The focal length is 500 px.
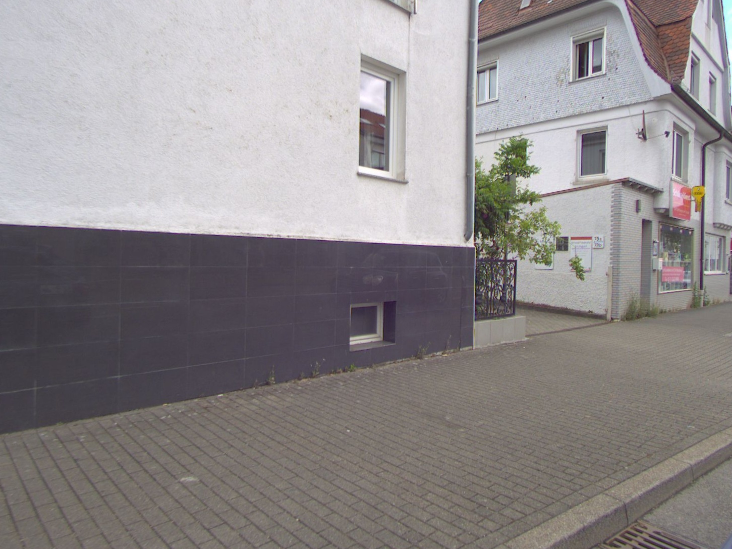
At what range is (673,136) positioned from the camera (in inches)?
564

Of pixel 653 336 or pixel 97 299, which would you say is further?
pixel 653 336

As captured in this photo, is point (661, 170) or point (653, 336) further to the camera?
point (661, 170)

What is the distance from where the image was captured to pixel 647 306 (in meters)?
13.3

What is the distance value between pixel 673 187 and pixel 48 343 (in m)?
15.8

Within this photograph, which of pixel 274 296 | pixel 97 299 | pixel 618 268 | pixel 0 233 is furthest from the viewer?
pixel 618 268

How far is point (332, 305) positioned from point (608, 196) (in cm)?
978

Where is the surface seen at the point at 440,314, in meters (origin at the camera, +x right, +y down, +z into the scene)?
(1.08, 0.55, 7.27)

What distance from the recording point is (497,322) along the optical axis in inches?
335

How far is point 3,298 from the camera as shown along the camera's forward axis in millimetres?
3663

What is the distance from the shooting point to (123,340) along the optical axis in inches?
167

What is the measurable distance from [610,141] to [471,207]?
9948 millimetres

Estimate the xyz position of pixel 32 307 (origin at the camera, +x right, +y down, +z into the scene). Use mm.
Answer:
(-2522, 238, 3779)

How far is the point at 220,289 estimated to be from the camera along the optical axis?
4.86m

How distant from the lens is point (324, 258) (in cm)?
573

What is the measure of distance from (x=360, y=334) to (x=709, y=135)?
17.8m

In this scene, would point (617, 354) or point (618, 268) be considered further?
point (618, 268)

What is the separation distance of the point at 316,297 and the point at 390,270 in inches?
49.2

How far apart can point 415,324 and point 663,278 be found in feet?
37.1

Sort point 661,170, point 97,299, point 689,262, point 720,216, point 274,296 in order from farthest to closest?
point 720,216
point 689,262
point 661,170
point 274,296
point 97,299

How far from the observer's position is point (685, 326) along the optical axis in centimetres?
1175

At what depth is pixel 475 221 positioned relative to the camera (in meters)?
7.83

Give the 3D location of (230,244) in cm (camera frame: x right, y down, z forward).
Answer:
(-132, -28, 488)
